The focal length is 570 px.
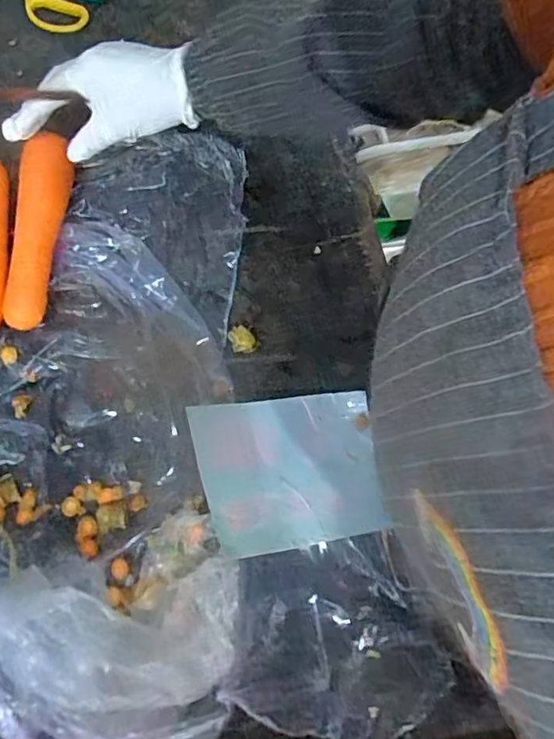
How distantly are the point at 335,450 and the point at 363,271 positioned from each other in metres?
0.146

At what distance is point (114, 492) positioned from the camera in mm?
419

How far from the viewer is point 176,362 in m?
0.440

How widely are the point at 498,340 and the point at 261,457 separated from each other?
0.242 m

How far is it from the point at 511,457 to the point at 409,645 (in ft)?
0.886

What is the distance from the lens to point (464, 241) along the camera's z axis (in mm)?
216

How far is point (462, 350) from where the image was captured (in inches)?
8.40

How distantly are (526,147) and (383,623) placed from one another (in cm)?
32.9

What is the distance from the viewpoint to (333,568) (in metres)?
0.432

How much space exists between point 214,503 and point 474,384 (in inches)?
8.77

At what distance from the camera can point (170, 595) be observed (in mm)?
405

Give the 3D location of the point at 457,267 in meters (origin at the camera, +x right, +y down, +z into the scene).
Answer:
(0.064, -0.041, 0.217)

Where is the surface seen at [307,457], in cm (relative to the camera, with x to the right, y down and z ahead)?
(1.7, 5.6, 43.3)

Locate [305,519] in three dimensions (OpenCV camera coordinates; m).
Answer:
(0.014, 0.095, 0.415)

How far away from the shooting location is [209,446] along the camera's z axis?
15.77 inches

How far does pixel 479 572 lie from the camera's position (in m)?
0.207

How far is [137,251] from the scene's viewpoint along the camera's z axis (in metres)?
0.452
